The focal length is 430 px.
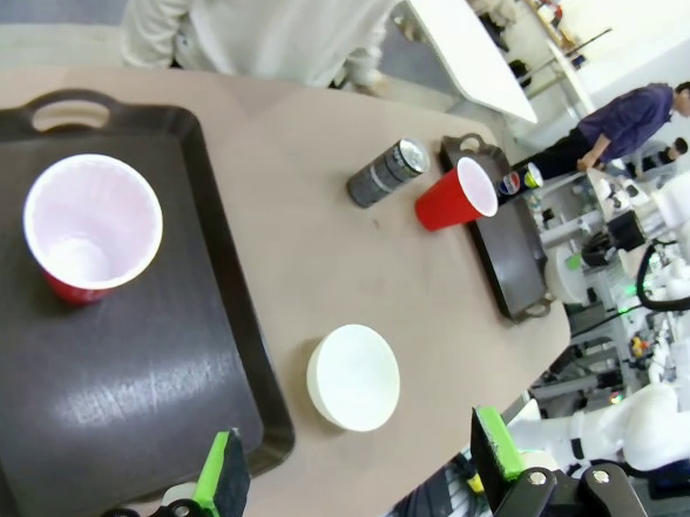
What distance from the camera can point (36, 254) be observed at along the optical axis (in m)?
0.215

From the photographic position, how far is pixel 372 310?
545mm

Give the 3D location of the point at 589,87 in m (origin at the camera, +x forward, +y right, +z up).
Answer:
(3.136, 2.173, 1.524)

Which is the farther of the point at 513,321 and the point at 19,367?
the point at 513,321

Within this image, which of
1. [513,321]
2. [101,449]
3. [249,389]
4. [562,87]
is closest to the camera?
[101,449]

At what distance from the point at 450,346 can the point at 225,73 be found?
52.5 cm

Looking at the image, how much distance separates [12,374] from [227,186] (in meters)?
0.300

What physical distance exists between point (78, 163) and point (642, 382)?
2651mm

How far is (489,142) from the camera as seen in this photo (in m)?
1.002

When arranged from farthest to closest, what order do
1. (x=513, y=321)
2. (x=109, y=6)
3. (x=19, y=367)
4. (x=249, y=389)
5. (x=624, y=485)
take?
(x=109, y=6), (x=513, y=321), (x=249, y=389), (x=19, y=367), (x=624, y=485)

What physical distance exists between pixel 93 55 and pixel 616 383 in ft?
10.380

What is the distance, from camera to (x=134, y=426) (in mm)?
313

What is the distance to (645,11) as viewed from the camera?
2.558 metres

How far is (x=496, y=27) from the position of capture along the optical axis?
3.420m

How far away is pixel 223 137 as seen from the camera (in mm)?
484

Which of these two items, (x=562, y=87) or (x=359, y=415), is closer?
(x=359, y=415)

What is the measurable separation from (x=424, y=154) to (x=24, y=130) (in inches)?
18.44

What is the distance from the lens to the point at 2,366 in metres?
0.255

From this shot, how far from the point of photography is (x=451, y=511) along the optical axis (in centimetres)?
68.4

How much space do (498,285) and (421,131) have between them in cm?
32.5

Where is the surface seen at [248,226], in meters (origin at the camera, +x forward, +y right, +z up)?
(0.465, -0.108, 0.035)

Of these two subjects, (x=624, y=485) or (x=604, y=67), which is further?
(x=604, y=67)

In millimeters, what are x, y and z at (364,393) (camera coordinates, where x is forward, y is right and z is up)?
(433, 21, -142)
